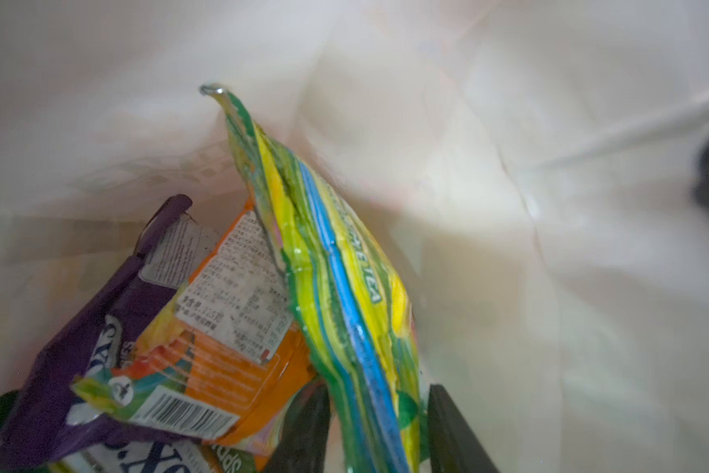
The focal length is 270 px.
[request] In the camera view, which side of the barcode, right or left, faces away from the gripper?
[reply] left
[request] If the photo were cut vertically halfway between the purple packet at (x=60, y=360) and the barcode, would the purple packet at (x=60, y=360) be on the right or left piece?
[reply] left
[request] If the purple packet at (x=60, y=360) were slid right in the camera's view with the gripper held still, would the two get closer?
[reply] yes
